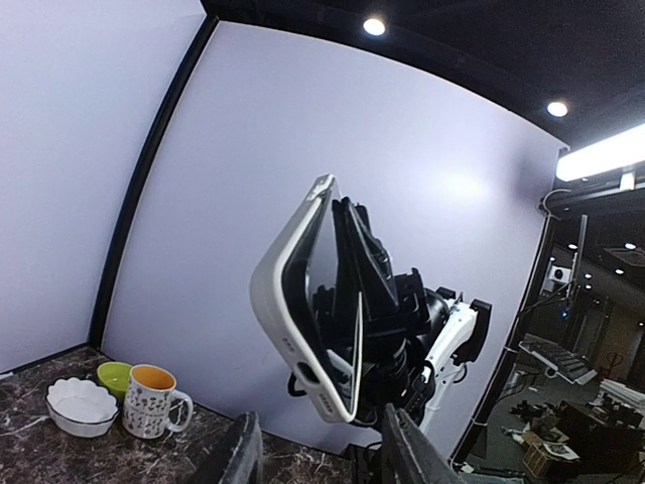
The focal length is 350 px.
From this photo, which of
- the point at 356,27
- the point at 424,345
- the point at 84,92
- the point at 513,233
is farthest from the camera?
the point at 356,27

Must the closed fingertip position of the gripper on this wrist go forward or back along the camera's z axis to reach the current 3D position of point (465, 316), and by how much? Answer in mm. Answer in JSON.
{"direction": "forward", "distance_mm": 360}

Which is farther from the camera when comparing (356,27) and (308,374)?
(356,27)

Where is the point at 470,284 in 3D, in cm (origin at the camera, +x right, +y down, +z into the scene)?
(36.5, 9.7, 75.0)

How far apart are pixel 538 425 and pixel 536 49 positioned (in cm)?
337.8

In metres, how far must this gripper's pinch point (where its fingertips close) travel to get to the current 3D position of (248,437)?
0.03

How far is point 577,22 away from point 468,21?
799 mm

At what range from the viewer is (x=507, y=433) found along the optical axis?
2865mm

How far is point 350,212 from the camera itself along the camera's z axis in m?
0.22

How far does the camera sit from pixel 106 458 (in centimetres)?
41.5

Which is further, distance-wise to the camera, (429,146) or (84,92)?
(429,146)

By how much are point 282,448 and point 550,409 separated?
383.5 centimetres

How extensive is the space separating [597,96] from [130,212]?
302.8cm

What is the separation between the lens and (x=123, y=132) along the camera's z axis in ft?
2.26

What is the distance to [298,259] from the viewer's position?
122 mm

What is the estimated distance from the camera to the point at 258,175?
79.0 centimetres

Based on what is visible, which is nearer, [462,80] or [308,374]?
[308,374]

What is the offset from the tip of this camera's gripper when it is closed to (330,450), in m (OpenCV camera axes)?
(0.037, 0.464, 0.670)

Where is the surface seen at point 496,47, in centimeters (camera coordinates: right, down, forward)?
(136.4, -146.1, 205.7)

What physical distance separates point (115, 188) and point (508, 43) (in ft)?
8.53

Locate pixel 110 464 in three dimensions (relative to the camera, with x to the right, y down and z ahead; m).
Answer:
(-0.326, 0.353, 0.407)

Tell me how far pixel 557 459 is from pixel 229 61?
135.65 inches

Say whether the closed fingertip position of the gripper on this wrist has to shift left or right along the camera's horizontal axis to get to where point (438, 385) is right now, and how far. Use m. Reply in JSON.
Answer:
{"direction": "right", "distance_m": 0.197}

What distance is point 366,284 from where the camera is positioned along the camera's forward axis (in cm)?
22.1

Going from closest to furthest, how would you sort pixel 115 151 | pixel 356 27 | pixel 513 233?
1. pixel 115 151
2. pixel 513 233
3. pixel 356 27

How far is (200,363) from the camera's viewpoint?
788 millimetres

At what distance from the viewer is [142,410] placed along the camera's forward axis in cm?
50.1
